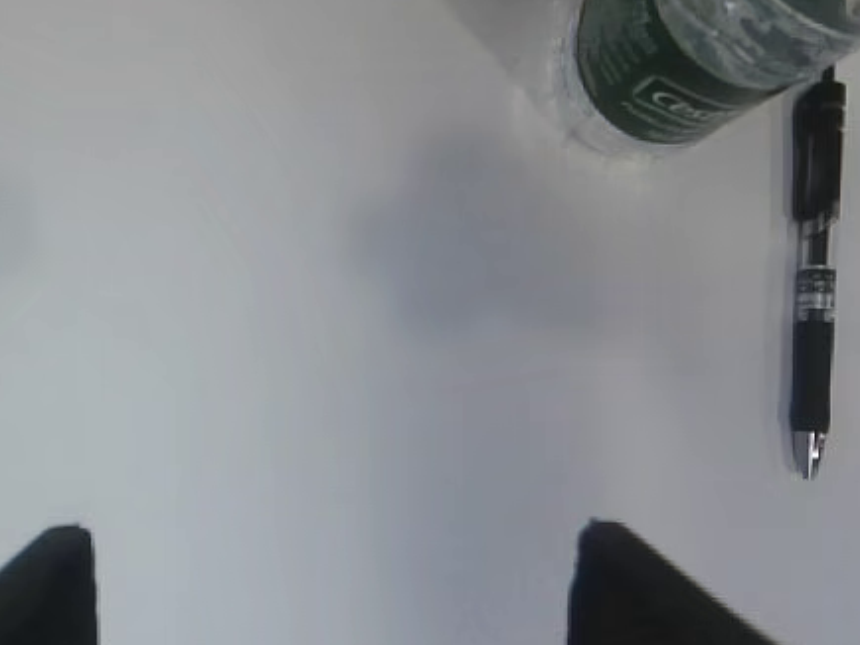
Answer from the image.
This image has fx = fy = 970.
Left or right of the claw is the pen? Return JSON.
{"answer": "right"}
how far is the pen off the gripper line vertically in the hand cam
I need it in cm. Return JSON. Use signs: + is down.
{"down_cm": -2.3}
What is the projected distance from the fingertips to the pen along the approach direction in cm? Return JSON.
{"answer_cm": 24.9}
